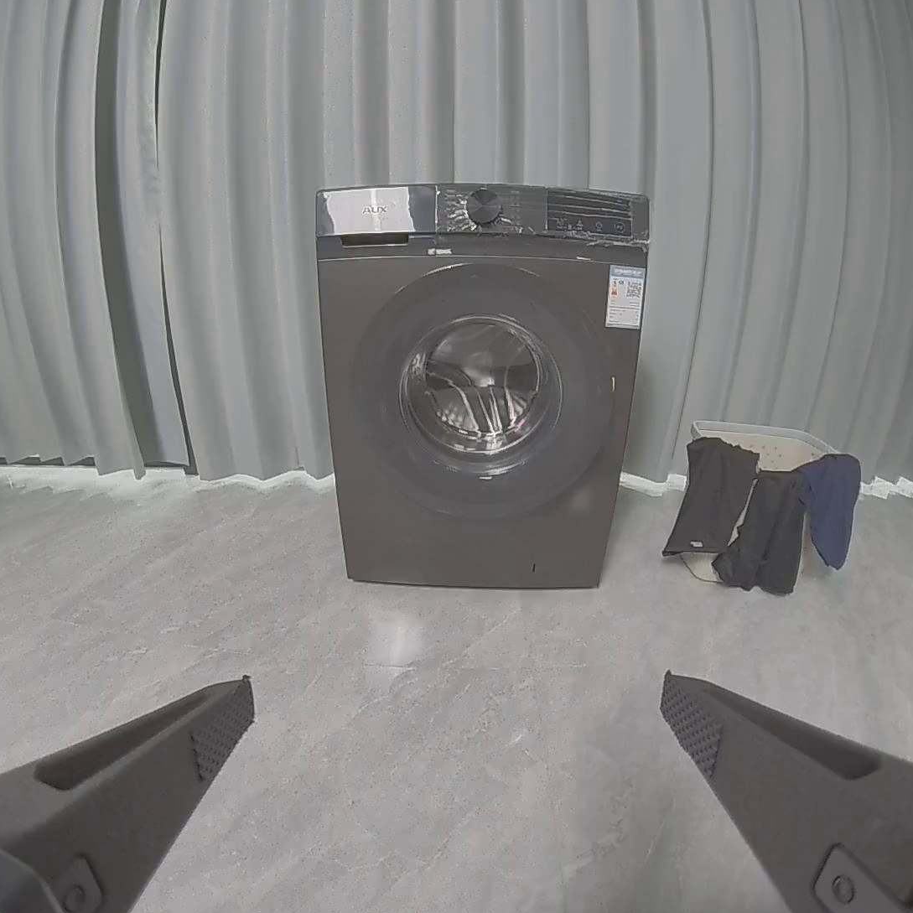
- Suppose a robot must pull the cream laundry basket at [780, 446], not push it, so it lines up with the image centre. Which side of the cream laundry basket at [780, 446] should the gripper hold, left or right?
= left
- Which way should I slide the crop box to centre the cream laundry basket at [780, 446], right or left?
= right
